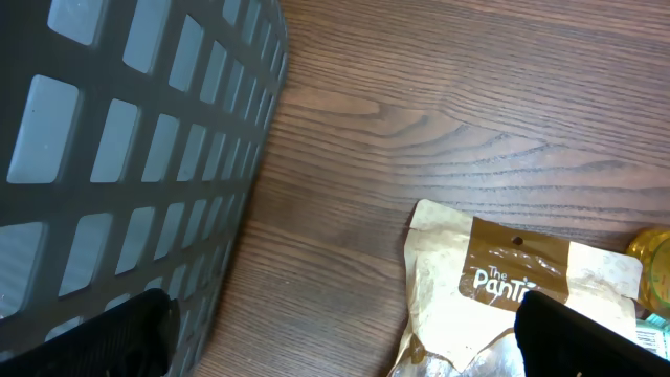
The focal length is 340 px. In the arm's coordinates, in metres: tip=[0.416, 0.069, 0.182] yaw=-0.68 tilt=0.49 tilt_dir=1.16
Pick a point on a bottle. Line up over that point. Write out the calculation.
Bottle: at (650, 245)
Going straight down, the gripper lands at: (367, 234)
Offset right in the image ≈ 0.195 m
Offset up in the image ≈ -0.001 m
Image right, in the arm's axes = (cos(yaw), sin(yaw)) = (cos(-0.68), sin(-0.68)) = (0.778, -0.629)
Image up, in the arm's axes = (-sin(yaw), cos(yaw)) = (0.629, 0.778)
Move = offset right × image right + offset up × image up = 0.195 × (0.778, -0.629) + (-0.001) × (0.629, 0.778) = (0.151, -0.123) m
Goal = tip + move = (0.416, 0.069) + (0.151, -0.123) = (0.567, -0.054) m
Distance to move = √(0.151² + (-0.123)²) = 0.195 m
Lined up before moving (within 0.02 m)? 0.195 ≥ 0.02, so no
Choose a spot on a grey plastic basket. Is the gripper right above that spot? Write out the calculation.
Grey plastic basket: at (142, 82)
Going straight down, the gripper lands at: (367, 234)
Offset right in the image ≈ -0.069 m
Offset up in the image ≈ 0.071 m
Image right, in the arm's axes = (cos(yaw), sin(yaw)) = (cos(-0.68), sin(-0.68)) = (0.778, -0.629)
Image up, in the arm's axes = (-sin(yaw), cos(yaw)) = (0.629, 0.778)
Move = offset right × image right + offset up × image up = -0.069 × (0.778, -0.629) + 0.071 × (0.629, 0.778) = (-0.009, 0.099) m
Goal = tip + move = (0.416, 0.069) + (-0.009, 0.099) = (0.407, 0.168) m
Distance to move = √((-0.009)² + 0.099²) = 0.099 m
Lined up (within 0.02 m)? 0.099 ≥ 0.02, so no
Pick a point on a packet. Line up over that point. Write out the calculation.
Packet: at (477, 262)
Going straight down, the gripper lands at: (367, 234)
Offset right in the image ≈ 0.080 m
Offset up in the image ≈ -0.015 m
Image right, in the arm's axes = (cos(yaw), sin(yaw)) = (cos(-0.68), sin(-0.68)) = (0.778, -0.629)
Image up, in the arm's axes = (-sin(yaw), cos(yaw)) = (0.629, 0.778)
Move = offset right × image right + offset up × image up = 0.080 × (0.778, -0.629) + (-0.015) × (0.629, 0.778) = (0.053, -0.062) m
Goal = tip + move = (0.416, 0.069) + (0.053, -0.062) = (0.469, 0.007) m
Distance to move = √(0.053² + (-0.062)²) = 0.082 m
Lined up before moving (within 0.02 m)? 0.082 ≥ 0.02, so no
